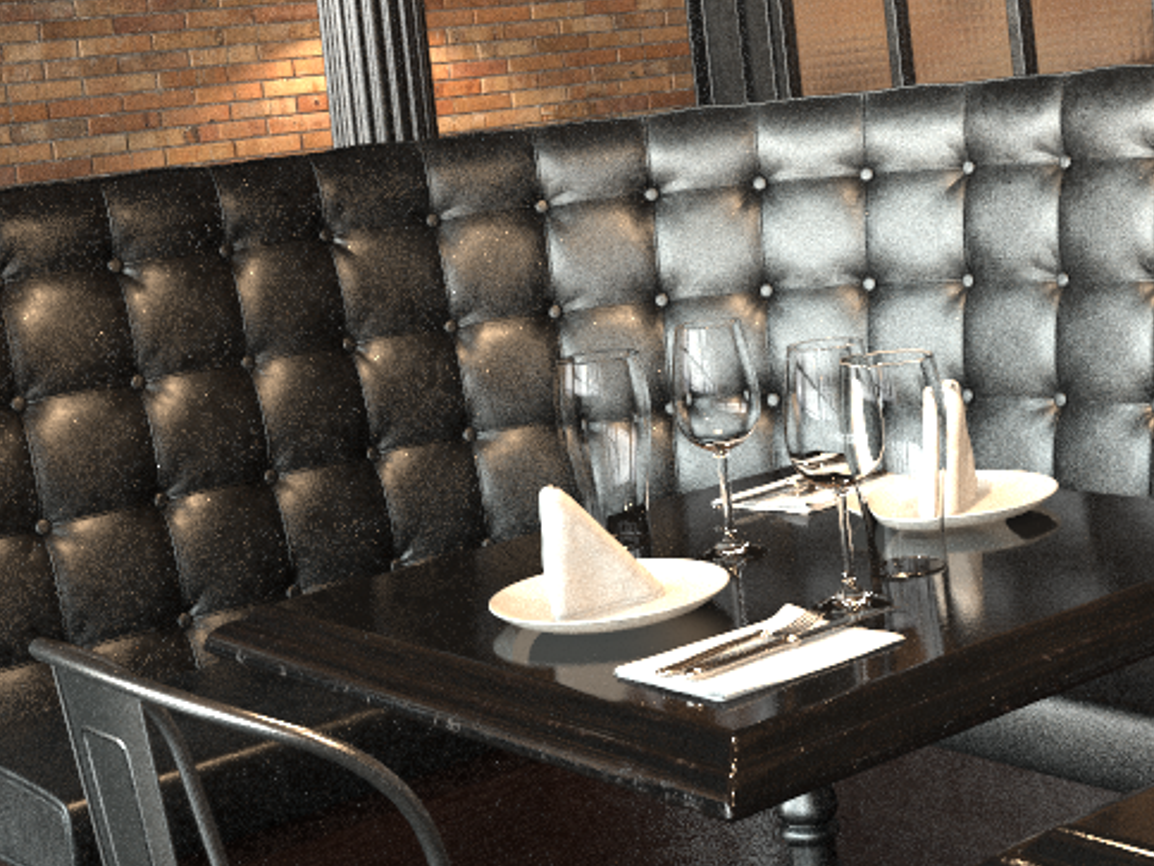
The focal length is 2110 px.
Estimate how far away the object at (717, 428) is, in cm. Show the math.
Endpoints: (712, 318), (729, 574)
Real size ≈ 26.9 cm
Size in the image = √((729 - 712)² + (574 - 318)²) = 257 px
Depth = focal length × real size / size in the image = 2110 × 26.9 / 257 = 220.9 cm
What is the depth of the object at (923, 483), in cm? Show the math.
Endpoints: (925, 393), (1040, 502)
Real size ≈ 17.3 cm
Size in the image = √((1040 - 925)² + (502 - 393)²) = 158 px
Depth = focal length × real size / size in the image = 2110 × 17.3 / 158 = 231.0 cm
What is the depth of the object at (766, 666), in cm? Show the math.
Endpoints: (615, 675), (902, 638)
Real size ≈ 25.1 cm
Size in the image = √((902 - 615)² + (675 - 638)²) = 289 px
Depth = focal length × real size / size in the image = 2110 × 25.1 / 289 = 183.3 cm
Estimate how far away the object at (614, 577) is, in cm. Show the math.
Endpoints: (538, 494), (727, 585)
Real size ≈ 20.2 cm
Size in the image = √((727 - 538)² + (585 - 494)²) = 210 px
Depth = focal length × real size / size in the image = 2110 × 20.2 / 210 = 203.0 cm
